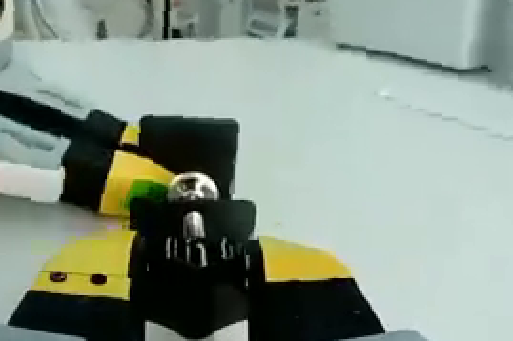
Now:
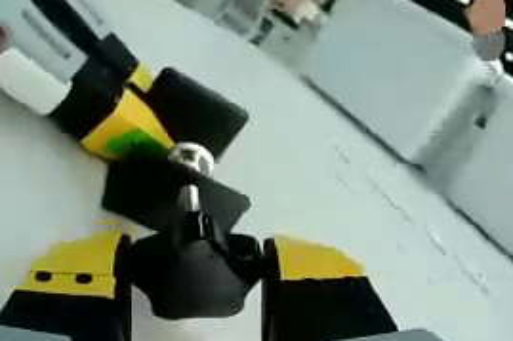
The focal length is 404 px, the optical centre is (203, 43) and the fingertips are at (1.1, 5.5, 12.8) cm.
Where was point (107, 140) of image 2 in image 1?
[118, 199]
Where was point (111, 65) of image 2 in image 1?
[97, 137]
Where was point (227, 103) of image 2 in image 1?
[211, 121]
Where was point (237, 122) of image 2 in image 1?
[229, 134]
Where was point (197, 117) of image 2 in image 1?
[190, 146]
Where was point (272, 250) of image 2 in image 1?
[258, 255]
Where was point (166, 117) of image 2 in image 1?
[165, 158]
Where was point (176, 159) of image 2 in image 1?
[175, 194]
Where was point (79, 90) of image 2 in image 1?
[73, 170]
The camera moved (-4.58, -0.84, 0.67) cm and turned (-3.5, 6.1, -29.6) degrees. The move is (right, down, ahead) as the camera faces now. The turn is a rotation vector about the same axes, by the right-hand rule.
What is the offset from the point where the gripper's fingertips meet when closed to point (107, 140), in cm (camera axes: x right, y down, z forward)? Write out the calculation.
Match in image 1: (118, 199)
Lens distortion: too large to triangulate
Depth by eye ≈ 16.5 cm
Right of the camera ≈ -4.1 cm
Down from the camera ≈ 4.1 cm
Offset = (right, down, depth) - fingertips = (-4.1, 4.1, 16.5) - (1.1, 5.5, 12.8) = (-5.2, -1.4, 3.7) cm
Between the fingers? no
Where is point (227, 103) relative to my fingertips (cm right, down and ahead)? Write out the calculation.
Match in image 1: (211, 121)
Lens distortion: small
Without the rotation = (211, 121) rotated by (3.5, -6.1, 29.6) degrees = (137, 80)
Disparity in x = 137 - 227 = -90 px
Pixels from centre = 137 - 203 = -66 px
Depth = (focal length · move right - pixels from centre · move ahead) / disparity = (404 · (-4.58) - (-66) · 0.67) / (-90) = (-1850.32 - (-44.22)) / (-90) = -1806.1 / (-90) = 20.1 cm
Right of the camera = (x - centre x) · depth / focal length = (227 - 203) · 20.1 / 404 = 1.2 cm
Down from the camera = (y - centre y) · depth / focal length = (103 - 43) · 20.1 / 404 = 3.0 cm
Offset = (right, down, depth) - fingertips = (1.2, 3.0, 20.1) - (1.1, 5.5, 12.8) = (0.1, -2.5, 7.3) cm
Between the fingers? no
